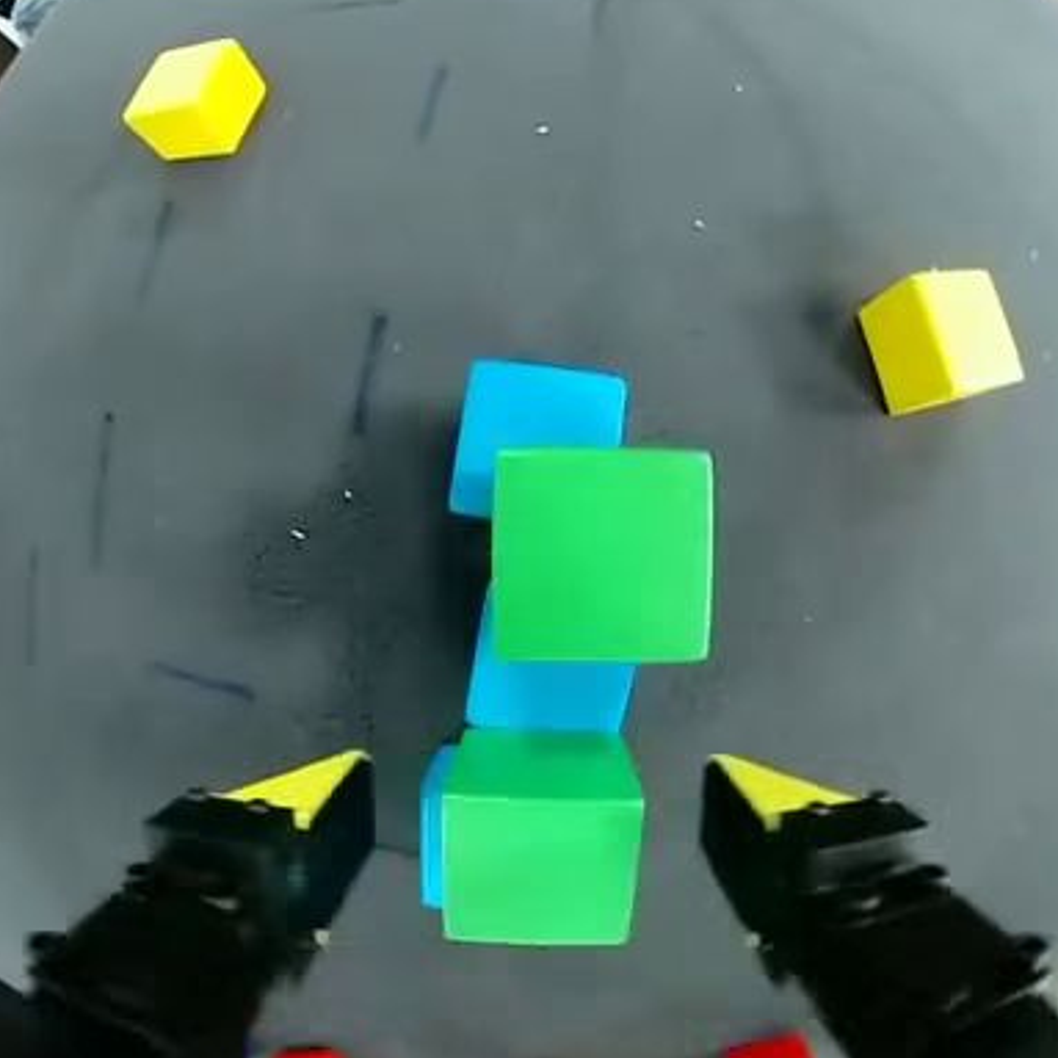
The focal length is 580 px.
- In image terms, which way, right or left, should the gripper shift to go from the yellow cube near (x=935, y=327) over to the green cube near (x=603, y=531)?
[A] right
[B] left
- [B] left
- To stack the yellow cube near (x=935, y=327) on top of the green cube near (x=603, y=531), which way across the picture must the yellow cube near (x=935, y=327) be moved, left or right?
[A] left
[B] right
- [A] left
